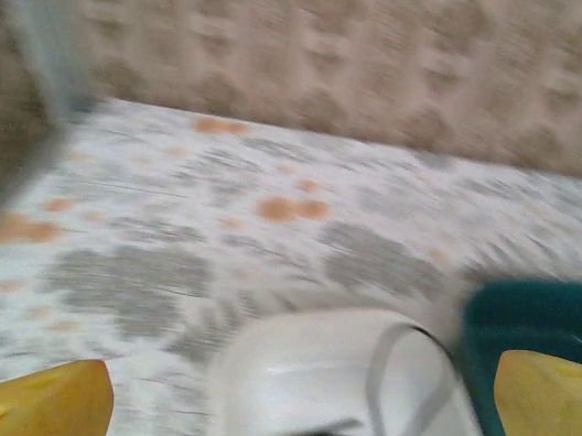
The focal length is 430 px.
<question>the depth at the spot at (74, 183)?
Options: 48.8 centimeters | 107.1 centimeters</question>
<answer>48.8 centimeters</answer>
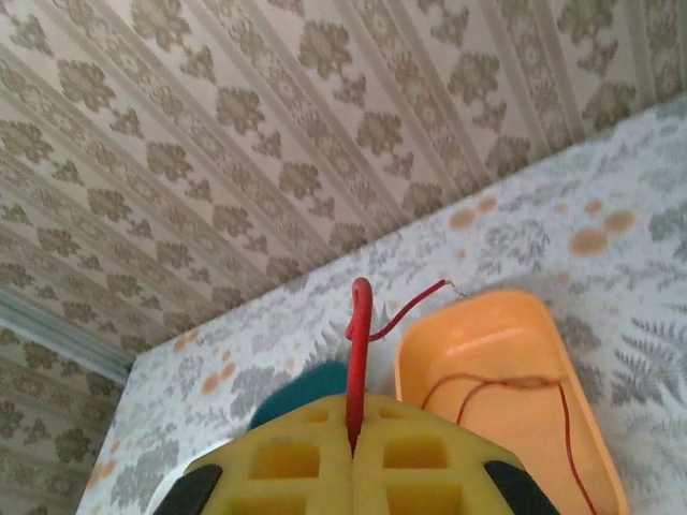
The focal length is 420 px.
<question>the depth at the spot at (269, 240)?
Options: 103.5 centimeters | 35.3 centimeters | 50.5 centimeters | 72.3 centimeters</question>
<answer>72.3 centimeters</answer>
